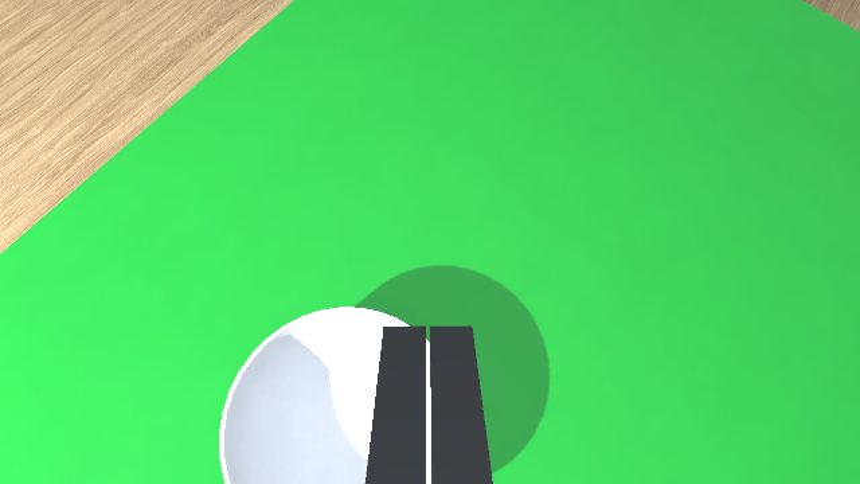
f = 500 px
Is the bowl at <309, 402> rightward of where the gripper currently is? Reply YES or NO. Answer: NO
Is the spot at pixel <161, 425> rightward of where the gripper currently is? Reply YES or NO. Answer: NO
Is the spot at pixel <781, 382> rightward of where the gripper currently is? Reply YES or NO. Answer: YES
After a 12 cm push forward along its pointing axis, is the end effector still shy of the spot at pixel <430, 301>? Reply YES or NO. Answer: YES
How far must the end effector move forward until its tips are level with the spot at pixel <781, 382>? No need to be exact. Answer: approximately 21 cm
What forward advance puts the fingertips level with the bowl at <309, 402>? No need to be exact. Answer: approximately 18 cm
